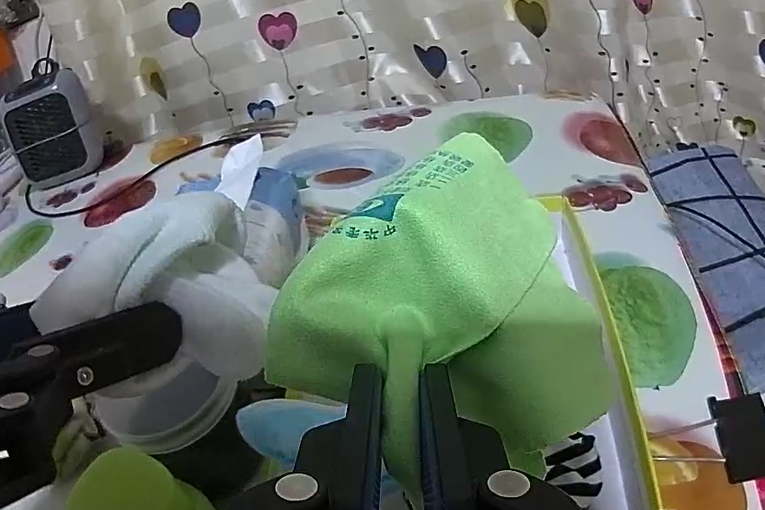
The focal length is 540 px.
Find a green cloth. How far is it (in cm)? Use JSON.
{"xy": [441, 270], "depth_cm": 12.1}
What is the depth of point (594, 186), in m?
0.380
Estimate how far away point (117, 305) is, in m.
0.137
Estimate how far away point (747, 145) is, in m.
0.647
